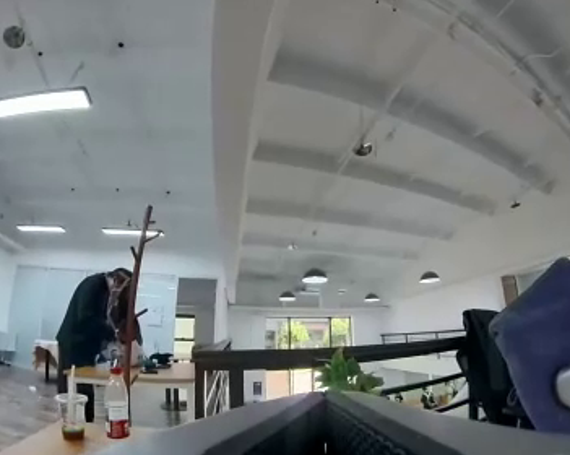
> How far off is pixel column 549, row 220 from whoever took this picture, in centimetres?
352.8 centimetres
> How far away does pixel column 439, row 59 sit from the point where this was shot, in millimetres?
2059 millimetres
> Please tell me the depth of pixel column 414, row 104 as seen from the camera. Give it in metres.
2.644 metres
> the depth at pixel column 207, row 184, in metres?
4.336 metres
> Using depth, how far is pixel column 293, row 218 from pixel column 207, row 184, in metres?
1.769 metres
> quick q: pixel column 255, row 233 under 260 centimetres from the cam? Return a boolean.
false
